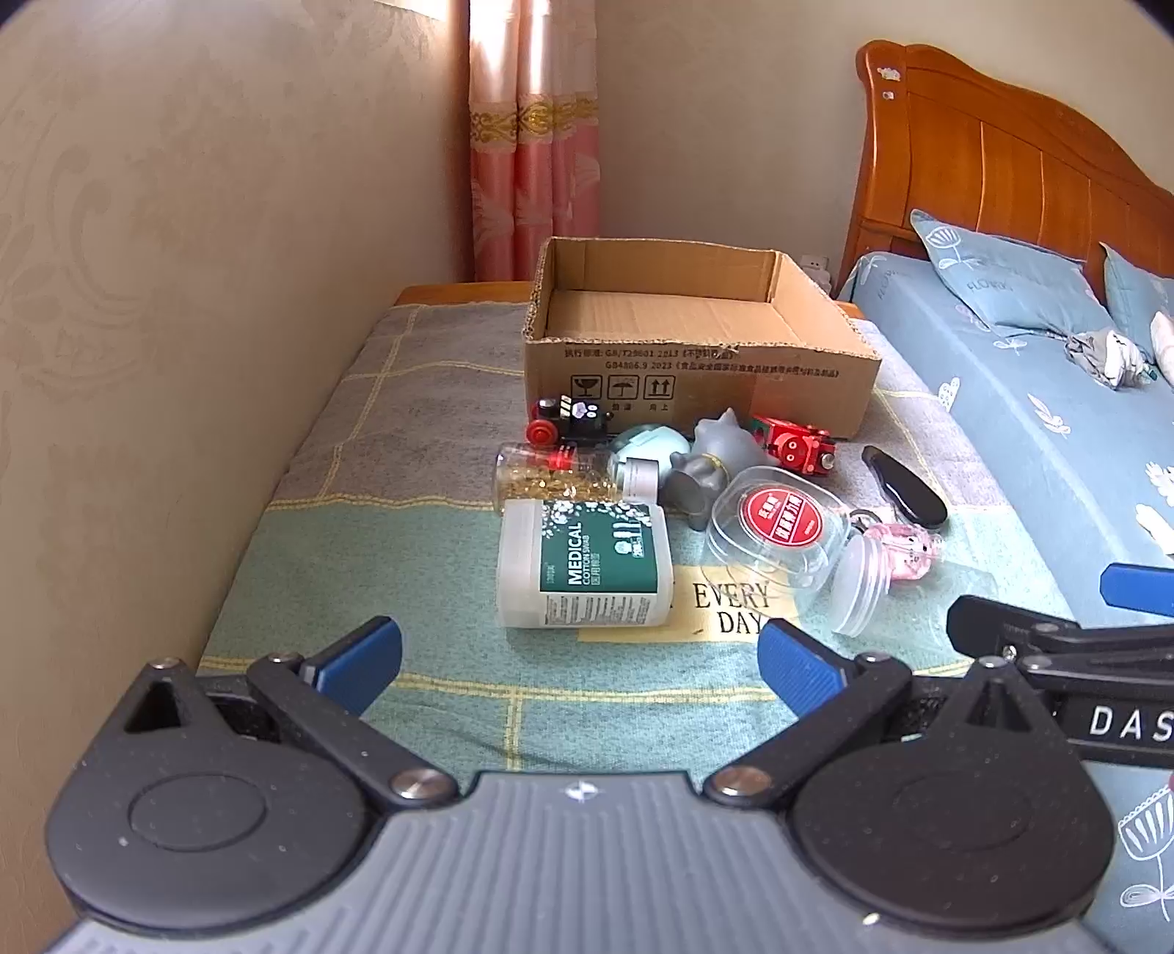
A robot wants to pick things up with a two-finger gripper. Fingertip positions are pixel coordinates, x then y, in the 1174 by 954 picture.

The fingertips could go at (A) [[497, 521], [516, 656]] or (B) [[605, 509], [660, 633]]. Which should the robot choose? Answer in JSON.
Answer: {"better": "A", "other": "blocked"}

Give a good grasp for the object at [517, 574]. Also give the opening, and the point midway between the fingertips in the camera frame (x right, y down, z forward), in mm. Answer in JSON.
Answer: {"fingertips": [[493, 625], [674, 611]], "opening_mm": 90, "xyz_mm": [2, 62, 265]}

